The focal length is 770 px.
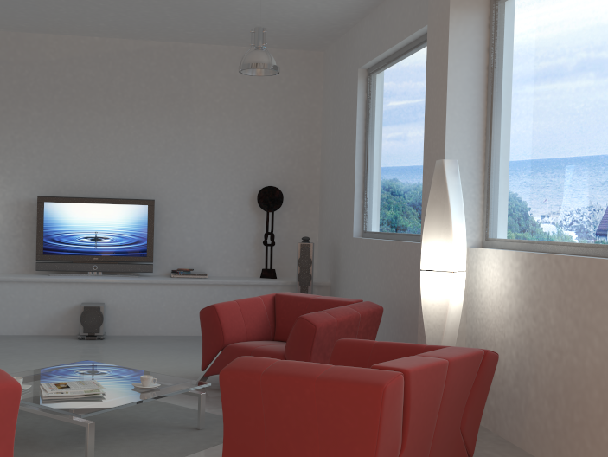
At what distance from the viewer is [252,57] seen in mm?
6894

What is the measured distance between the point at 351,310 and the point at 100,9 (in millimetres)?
4327

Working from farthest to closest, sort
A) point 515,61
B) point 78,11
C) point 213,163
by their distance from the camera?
point 213,163
point 78,11
point 515,61

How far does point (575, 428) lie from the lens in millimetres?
4238

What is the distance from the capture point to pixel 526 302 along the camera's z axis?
4.77 metres

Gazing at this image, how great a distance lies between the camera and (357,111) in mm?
8284

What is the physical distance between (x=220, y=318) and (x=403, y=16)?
320 centimetres

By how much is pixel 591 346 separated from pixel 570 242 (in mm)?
678

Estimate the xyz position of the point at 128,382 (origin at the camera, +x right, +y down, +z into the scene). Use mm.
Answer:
(-1117, 983, 4806)

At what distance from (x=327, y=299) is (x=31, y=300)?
12.8 feet

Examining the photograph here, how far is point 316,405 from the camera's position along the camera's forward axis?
10.9 ft

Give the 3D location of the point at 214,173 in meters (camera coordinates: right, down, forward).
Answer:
(-1.11, -0.68, 9.43)

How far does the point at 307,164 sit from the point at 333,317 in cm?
435

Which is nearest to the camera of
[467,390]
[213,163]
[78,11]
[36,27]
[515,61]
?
[467,390]

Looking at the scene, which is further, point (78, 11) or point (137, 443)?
point (78, 11)

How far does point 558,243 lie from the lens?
15.3 ft

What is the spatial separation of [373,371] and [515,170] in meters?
2.45

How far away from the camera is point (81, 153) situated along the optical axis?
9.06m

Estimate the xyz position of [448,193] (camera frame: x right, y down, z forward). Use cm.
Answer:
(93, -23, 504)

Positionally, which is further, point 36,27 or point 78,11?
point 36,27

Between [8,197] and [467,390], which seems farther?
[8,197]

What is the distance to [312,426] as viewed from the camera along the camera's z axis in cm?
336

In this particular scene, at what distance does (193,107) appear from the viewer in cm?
936
